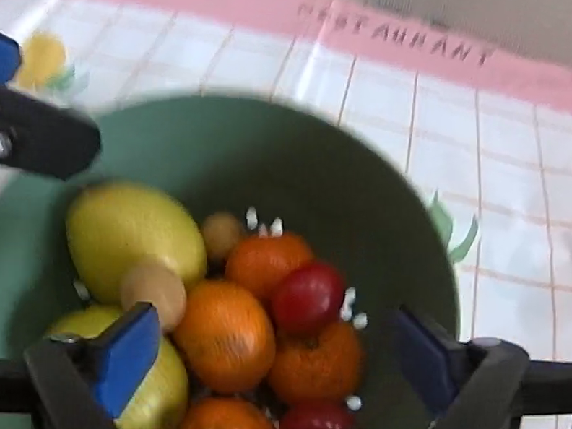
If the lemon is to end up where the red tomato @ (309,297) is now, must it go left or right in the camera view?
Right.
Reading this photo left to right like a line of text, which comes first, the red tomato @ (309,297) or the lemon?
The lemon.
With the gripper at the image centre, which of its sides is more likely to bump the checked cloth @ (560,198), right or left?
Right.
